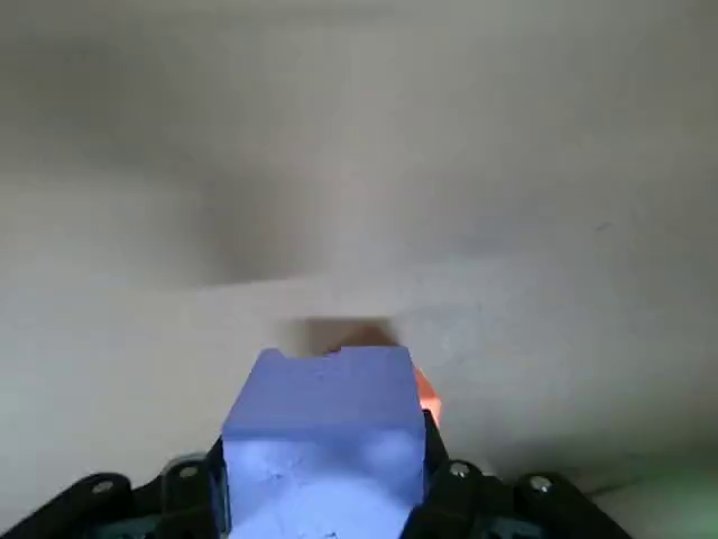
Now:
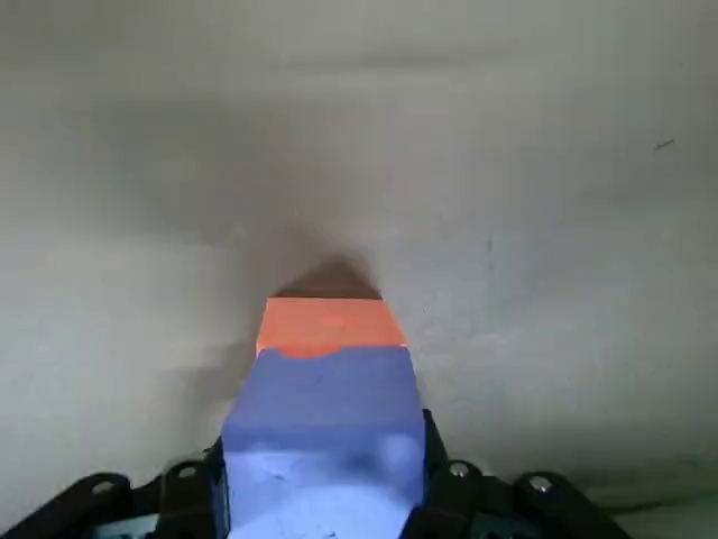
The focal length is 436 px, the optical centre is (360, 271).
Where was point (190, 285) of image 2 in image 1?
[251, 356]
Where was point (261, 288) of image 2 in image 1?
[308, 353]
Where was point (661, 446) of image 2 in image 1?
[609, 445]
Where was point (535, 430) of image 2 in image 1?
[517, 442]
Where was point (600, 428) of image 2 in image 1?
[565, 436]
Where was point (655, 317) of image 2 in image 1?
[602, 351]
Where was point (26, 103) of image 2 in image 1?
[121, 226]
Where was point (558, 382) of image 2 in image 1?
[533, 405]
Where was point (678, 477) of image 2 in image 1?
[621, 467]
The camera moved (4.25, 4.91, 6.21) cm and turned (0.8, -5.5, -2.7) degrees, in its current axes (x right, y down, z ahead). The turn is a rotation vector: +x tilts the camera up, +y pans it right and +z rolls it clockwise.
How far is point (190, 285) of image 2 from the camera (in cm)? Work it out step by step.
In image 1: (251, 356)
Lens distortion: small
Corrected for the turn = (251, 356) rotated by (-0.8, 5.5, 2.7) degrees = (290, 356)
Disparity in x = 290 - 190 = 100 px
Pixels from centre = 290 - 360 = -70 px
Depth = (focal length * move right - pixels from centre * move ahead) / disparity = (436 * 4.25 - (-70) * 6.21) / 100 = (1853 - (-434.7)) / 100 = 2287.7 / 100 = 22.9 cm
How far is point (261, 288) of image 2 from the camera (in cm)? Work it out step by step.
In image 1: (308, 353)
Lens distortion: small
Corrected for the turn = (308, 353) rotated by (-0.8, 5.5, 2.7) degrees = (346, 357)
Disparity in x = 346 - 261 = 85 px
Pixels from centre = 346 - 360 = -14 px
Depth = (focal length * move right - pixels from centre * move ahead) / disparity = (436 * 4.25 - (-14) * 6.21) / 85 = (1853 - (-86.94)) / 85 = 1939.94 / 85 = 22.8 cm
